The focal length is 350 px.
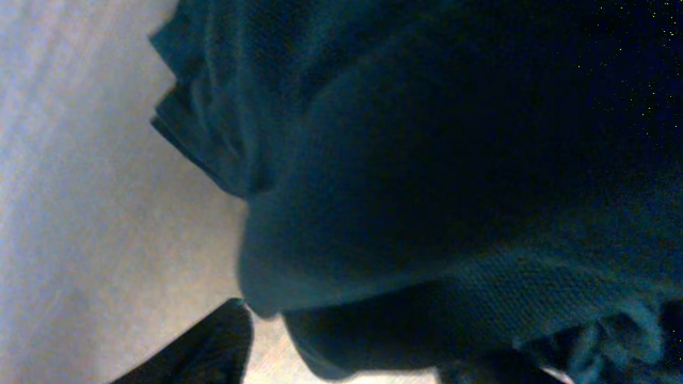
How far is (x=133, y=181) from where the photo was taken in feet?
1.019

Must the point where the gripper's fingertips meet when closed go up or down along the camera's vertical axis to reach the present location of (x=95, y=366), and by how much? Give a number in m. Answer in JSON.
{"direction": "down", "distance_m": 0.137}

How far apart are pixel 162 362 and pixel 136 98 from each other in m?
0.306

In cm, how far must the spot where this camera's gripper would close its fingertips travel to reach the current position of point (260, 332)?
22.2

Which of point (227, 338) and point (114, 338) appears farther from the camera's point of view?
point (114, 338)

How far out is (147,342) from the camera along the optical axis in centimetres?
31.8

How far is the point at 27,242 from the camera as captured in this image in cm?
34.5

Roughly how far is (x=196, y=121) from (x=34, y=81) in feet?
0.701

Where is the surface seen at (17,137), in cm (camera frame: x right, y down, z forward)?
(-31.7, -5.3, 33.9)

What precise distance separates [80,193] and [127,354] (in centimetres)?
15.9

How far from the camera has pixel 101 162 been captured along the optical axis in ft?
1.042

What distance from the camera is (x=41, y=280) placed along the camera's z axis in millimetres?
344

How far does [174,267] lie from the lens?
1.003 feet

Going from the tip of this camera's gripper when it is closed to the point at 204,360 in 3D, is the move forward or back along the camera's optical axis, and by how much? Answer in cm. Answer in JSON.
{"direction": "back", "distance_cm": 2.5}

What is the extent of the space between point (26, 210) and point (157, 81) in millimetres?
199

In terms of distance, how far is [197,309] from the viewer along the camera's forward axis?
303 mm

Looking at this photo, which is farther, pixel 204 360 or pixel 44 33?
pixel 44 33

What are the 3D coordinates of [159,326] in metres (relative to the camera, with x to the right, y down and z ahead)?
(-0.163, 0.124, 0.314)

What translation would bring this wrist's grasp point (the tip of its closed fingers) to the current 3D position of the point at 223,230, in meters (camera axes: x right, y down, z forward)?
(-0.097, -0.001, 0.197)

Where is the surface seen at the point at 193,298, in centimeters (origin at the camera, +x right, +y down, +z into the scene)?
(-12.7, 9.4, 30.3)

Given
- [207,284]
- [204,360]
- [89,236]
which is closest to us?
[204,360]

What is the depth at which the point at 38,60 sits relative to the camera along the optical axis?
327 mm

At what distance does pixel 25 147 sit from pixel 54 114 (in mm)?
50

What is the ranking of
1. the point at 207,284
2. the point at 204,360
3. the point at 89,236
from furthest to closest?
the point at 89,236 → the point at 207,284 → the point at 204,360

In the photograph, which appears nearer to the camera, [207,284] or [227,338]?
[227,338]

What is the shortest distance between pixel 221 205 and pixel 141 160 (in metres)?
0.088

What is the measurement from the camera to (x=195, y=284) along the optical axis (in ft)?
0.990
